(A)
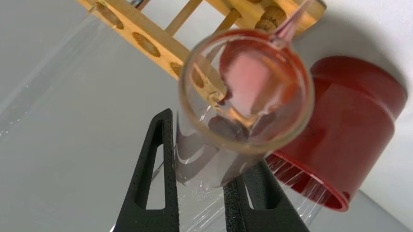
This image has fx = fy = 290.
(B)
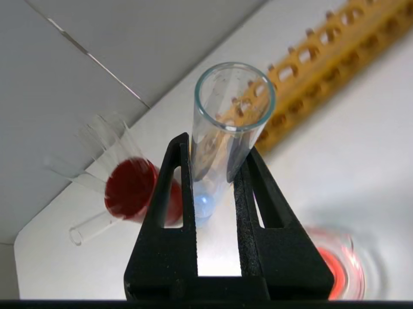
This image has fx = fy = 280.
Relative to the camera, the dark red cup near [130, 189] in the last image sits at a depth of 379 mm.
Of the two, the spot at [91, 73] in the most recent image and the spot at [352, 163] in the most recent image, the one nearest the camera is the spot at [352, 163] in the most recent image.
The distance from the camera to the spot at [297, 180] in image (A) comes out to 254 mm.
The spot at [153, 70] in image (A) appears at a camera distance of 393 mm.
